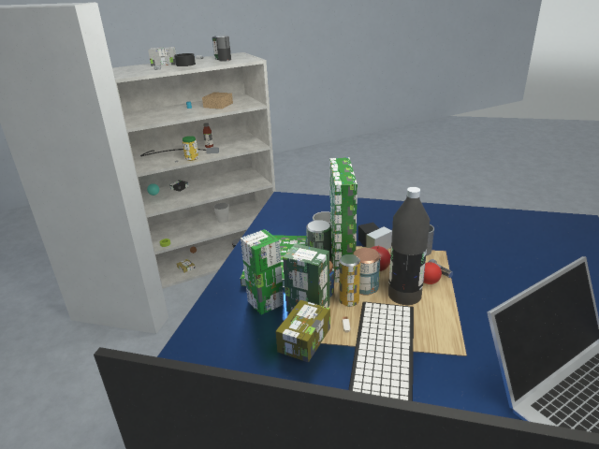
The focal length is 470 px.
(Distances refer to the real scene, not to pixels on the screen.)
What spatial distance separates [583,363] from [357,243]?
692mm

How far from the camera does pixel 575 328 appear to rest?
1016mm

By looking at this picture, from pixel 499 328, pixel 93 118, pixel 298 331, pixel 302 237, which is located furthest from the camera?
pixel 93 118

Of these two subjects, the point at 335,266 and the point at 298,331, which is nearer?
the point at 298,331

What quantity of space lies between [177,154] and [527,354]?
206.8 centimetres

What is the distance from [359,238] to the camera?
4.928 ft

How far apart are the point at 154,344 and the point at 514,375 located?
1783 millimetres

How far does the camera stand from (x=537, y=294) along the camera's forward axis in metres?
0.958

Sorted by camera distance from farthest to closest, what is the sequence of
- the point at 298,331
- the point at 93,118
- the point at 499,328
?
the point at 93,118, the point at 298,331, the point at 499,328

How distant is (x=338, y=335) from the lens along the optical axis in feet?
3.701

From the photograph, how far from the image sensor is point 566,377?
0.975m

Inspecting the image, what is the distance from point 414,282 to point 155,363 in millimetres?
651

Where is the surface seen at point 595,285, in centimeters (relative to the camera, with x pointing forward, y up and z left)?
(125.9, -16.5, -79.9)

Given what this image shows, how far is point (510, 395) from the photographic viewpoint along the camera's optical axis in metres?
0.912

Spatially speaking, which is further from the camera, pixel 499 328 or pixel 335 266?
pixel 335 266

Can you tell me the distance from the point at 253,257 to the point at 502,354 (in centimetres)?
58.0

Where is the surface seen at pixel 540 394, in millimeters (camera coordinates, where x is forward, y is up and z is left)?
(941, -342, -486)

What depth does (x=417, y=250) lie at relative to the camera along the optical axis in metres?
1.136

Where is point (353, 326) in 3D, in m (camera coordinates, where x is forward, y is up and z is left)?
(1.152, -0.253, -0.133)

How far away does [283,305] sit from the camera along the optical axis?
1240mm

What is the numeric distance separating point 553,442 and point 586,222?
1.086m

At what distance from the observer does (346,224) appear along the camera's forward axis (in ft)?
4.012
